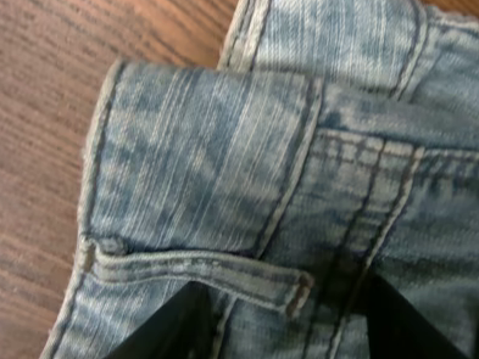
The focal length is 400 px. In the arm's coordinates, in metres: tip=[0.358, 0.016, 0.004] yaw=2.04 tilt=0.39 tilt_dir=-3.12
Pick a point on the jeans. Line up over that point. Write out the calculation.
Jeans: at (413, 206)
Spot straight below the gripper: (286, 293)
Error right in the image: about 0.031 m
Error up in the image: about 0.021 m
Image right, in the arm's axes = (cos(yaw), sin(yaw)) = (cos(2.04), sin(2.04)) = (-0.452, 0.892)
Image up, in the arm's axes = (-sin(yaw), cos(yaw)) = (-0.892, -0.452)
Move = error right * image right + error up * image up = 0.031 * (-0.452, 0.892) + 0.021 * (-0.892, -0.452) = (-0.033, 0.018) m
Target = tip + move = (0.358, 0.016) + (-0.033, 0.018) = (0.325, 0.034) m
Length of the move = sqrt((-0.033)^2 + 0.018^2) = 0.038 m
Lined up before moving (within 0.02 m)? 0.038 >= 0.02, so no
